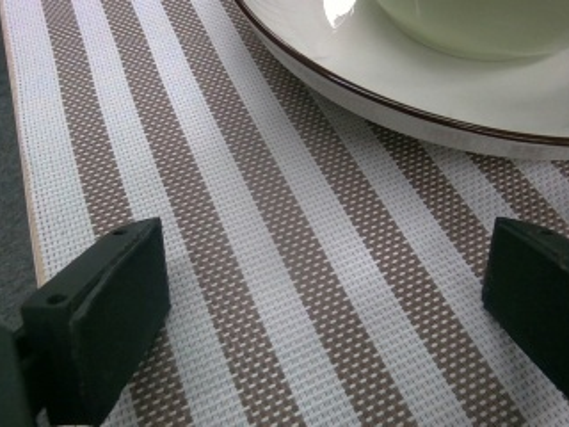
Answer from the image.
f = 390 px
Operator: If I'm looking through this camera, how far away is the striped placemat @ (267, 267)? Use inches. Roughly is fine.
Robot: The depth of the striped placemat @ (267, 267) is 4 inches.
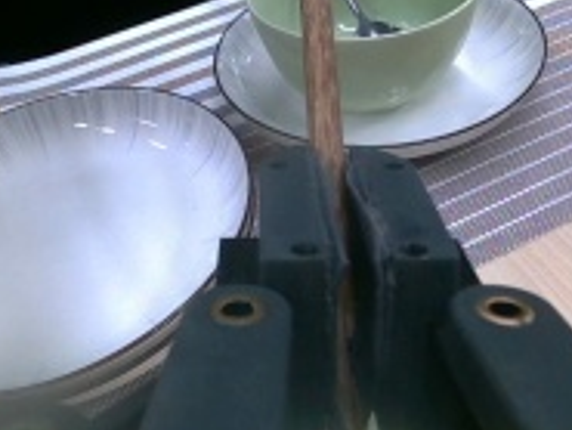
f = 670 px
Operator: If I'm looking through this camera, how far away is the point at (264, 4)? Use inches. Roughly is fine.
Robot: The depth of the point at (264, 4) is 14 inches.
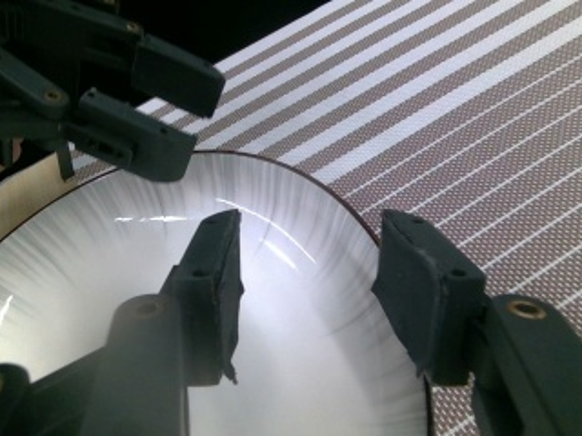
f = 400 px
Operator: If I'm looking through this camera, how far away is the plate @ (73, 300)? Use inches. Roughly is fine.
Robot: The depth of the plate @ (73, 300) is 7 inches.
